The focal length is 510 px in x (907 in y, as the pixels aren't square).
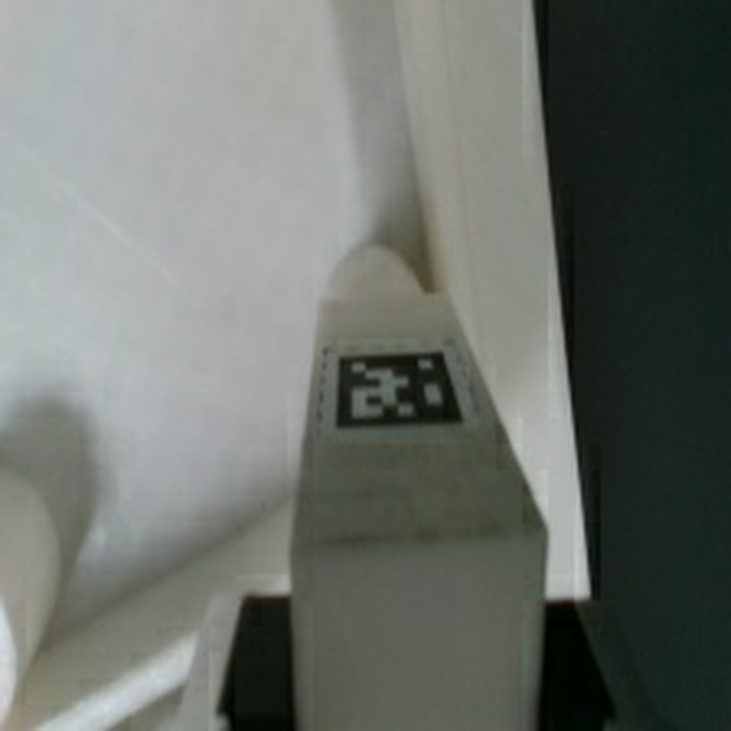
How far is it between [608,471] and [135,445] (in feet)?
0.481

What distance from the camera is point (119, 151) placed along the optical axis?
13.5cm

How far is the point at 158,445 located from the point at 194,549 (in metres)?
0.021

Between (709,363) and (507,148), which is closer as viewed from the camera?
(507,148)

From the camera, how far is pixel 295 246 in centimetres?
14.3

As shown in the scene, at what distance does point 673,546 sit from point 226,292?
0.155 meters

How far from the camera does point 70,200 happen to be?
13.6 cm

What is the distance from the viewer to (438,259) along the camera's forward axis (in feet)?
0.429

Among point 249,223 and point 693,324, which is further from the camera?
point 693,324

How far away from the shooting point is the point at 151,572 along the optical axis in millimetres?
153

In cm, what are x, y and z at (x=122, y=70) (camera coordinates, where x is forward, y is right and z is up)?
(13.2, -6.3, 4.2)

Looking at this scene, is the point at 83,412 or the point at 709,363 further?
the point at 709,363

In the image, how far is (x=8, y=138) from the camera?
0.433 ft

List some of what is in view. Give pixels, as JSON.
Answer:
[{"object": "leg", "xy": [406, 491]}]

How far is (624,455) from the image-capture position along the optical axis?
169 mm

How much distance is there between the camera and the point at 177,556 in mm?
153

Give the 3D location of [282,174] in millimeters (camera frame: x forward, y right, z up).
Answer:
(140, -24, 28)

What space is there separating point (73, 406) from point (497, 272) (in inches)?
4.59
